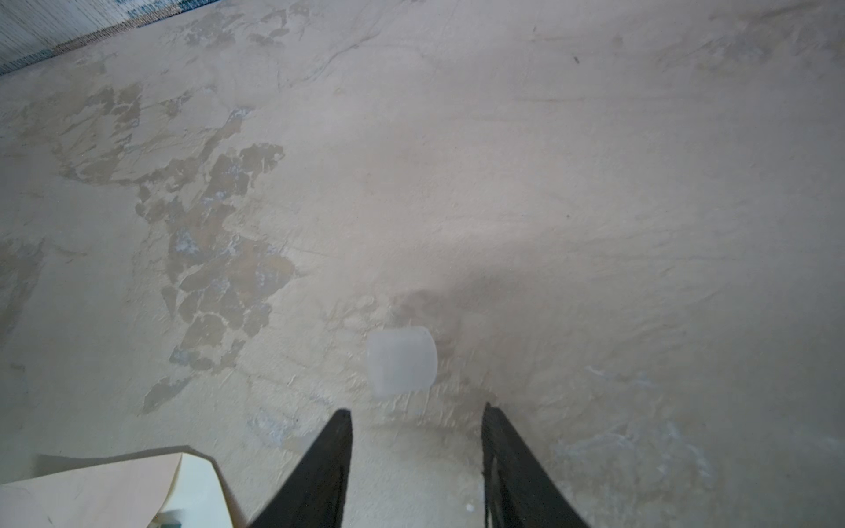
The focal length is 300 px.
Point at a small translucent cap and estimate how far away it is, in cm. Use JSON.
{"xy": [402, 361], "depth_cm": 14.7}
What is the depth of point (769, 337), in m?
0.118
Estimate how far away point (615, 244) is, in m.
0.141
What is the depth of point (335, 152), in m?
0.197
